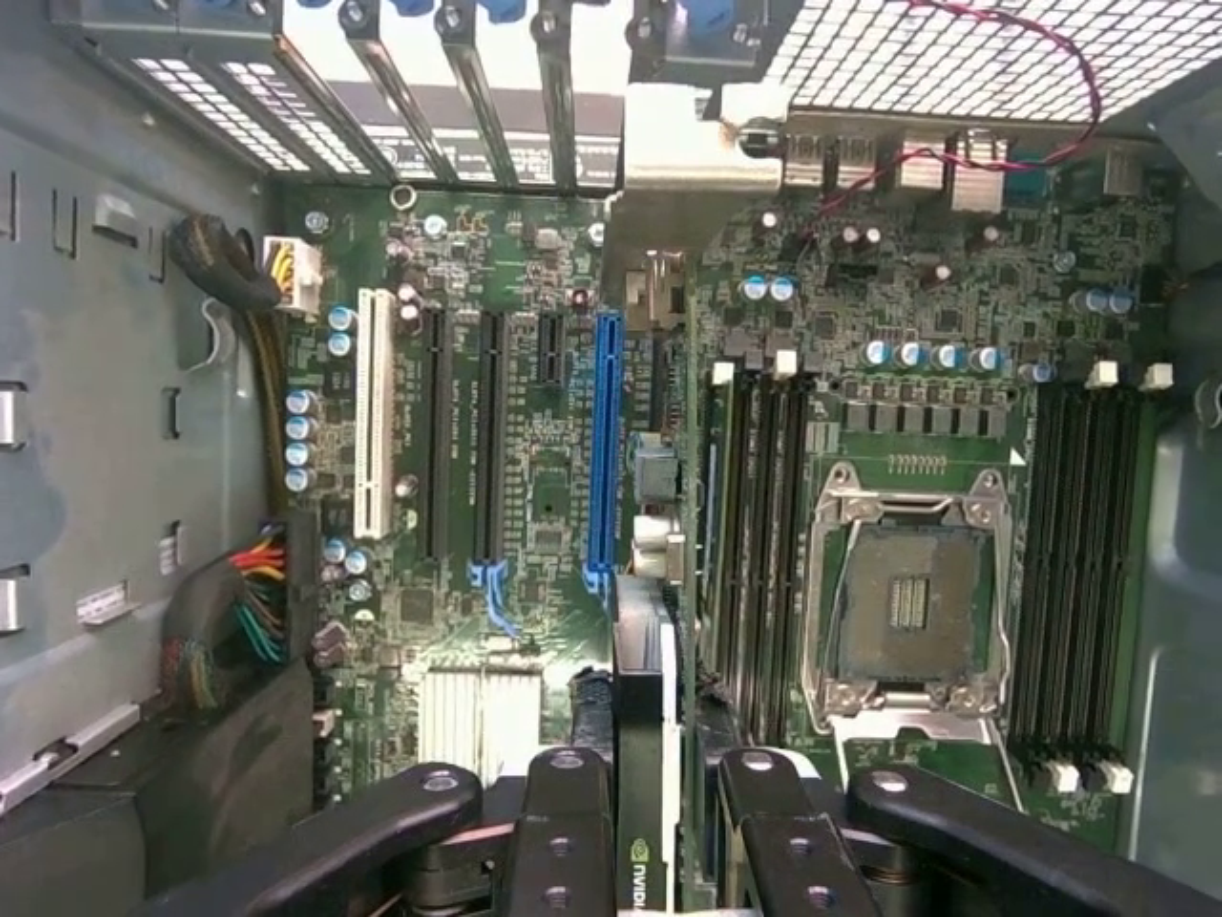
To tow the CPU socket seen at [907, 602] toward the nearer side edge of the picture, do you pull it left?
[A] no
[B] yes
A
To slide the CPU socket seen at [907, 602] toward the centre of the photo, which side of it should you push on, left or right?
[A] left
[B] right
B
